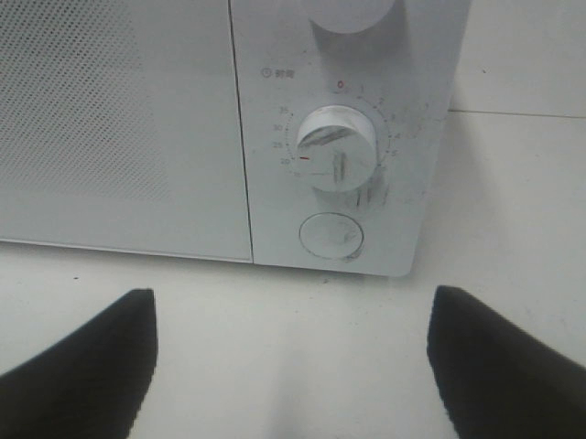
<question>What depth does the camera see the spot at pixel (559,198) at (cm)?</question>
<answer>36.2 centimetres</answer>
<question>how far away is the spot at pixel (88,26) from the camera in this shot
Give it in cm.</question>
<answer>19.9 centimetres</answer>
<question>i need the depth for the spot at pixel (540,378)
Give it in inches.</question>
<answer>3.0 inches</answer>
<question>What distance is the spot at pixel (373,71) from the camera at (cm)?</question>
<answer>19.3 centimetres</answer>
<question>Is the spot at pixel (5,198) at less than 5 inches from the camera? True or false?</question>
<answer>False</answer>
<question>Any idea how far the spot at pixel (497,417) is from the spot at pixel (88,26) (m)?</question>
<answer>0.205 metres</answer>
